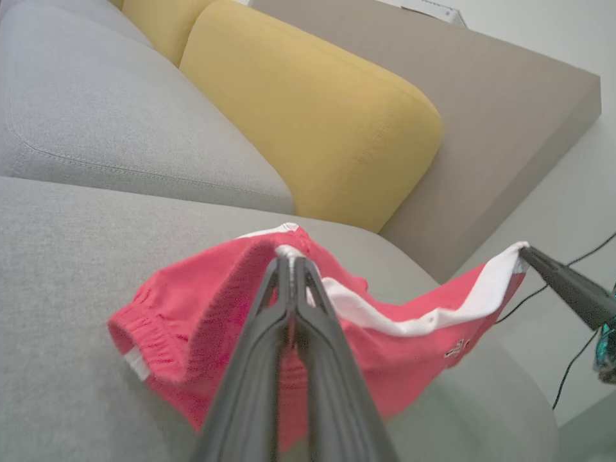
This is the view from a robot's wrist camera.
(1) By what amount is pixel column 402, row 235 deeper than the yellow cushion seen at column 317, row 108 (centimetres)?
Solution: Relative to the camera, pixel column 402, row 235 is deeper than the yellow cushion seen at column 317, row 108 by 15.0 centimeters.
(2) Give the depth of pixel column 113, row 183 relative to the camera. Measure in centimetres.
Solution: Pixel column 113, row 183 sits 46.4 centimeters from the camera.
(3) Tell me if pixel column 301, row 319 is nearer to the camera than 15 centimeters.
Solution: Yes
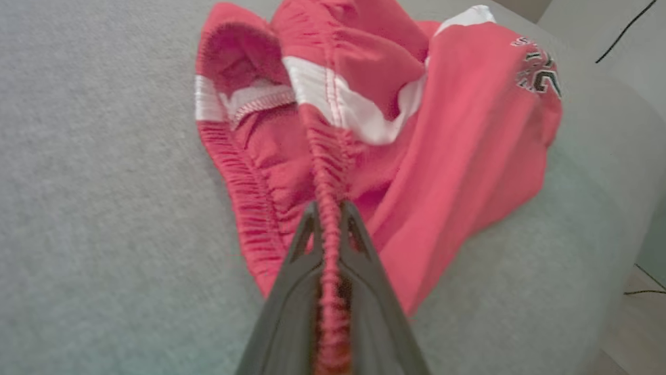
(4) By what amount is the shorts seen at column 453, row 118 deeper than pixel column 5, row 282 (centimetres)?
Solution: Relative to the camera, the shorts seen at column 453, row 118 is deeper than pixel column 5, row 282 by 5.6 centimeters.
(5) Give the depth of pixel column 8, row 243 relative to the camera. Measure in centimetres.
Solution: Pixel column 8, row 243 sits 10.6 centimeters from the camera.
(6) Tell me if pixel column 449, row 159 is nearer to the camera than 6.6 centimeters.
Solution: No
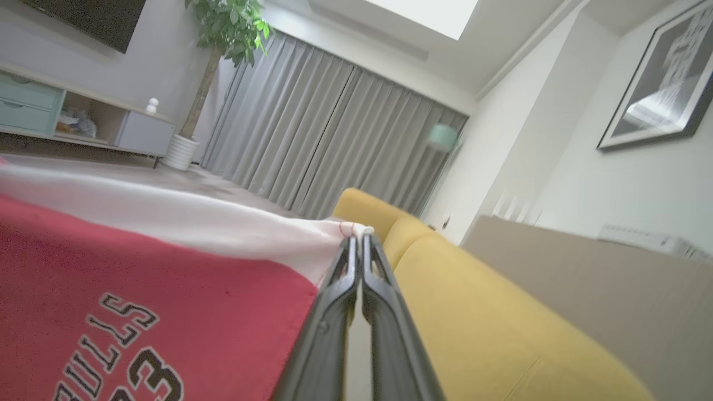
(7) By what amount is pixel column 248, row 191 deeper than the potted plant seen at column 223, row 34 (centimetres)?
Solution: Relative to the camera, pixel column 248, row 191 is deeper than the potted plant seen at column 223, row 34 by 89.5 centimeters.
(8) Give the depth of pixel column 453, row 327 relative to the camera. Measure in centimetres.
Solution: Pixel column 453, row 327 sits 55.3 centimeters from the camera.
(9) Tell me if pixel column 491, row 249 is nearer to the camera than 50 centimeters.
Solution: No
